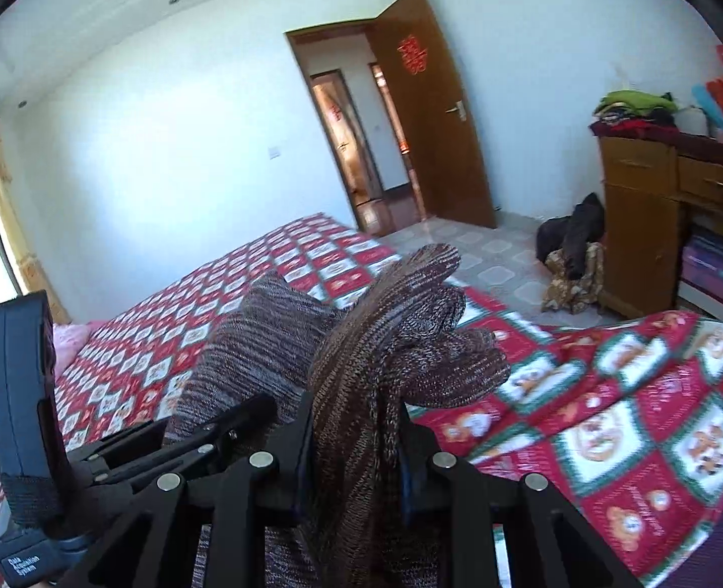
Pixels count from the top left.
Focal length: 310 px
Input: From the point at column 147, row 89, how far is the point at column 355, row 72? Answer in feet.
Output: 9.3 ft
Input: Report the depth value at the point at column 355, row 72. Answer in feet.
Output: 11.4 ft
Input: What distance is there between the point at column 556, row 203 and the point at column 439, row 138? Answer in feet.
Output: 3.6 ft
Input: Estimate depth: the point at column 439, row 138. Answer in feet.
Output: 7.4 ft
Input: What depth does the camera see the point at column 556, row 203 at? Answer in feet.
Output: 5.3 ft
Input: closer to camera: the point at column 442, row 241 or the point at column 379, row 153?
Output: the point at column 442, row 241
